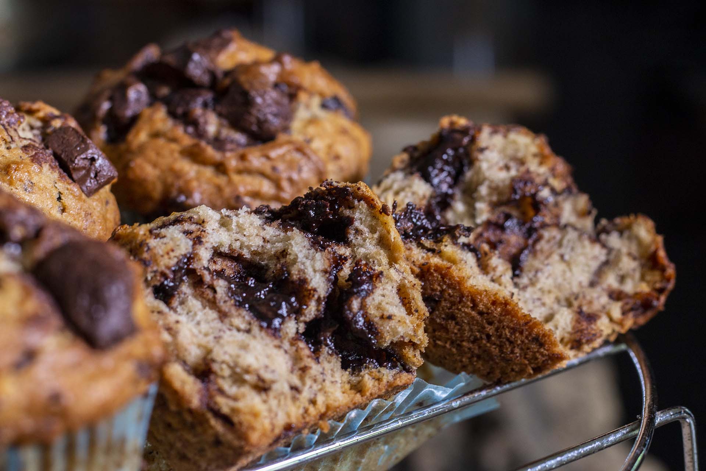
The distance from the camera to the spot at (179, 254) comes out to 18.5 centimeters.
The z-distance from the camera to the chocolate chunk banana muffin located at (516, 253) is 22.1 centimeters.
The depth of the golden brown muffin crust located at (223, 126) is 24.3 centimeters.
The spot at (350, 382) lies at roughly 18.8 centimeters from the camera.
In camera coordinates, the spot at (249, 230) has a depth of 19.2 centimeters.
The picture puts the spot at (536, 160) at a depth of 23.4 centimeters.
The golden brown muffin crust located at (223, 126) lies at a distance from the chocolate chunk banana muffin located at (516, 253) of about 8.4 centimeters.
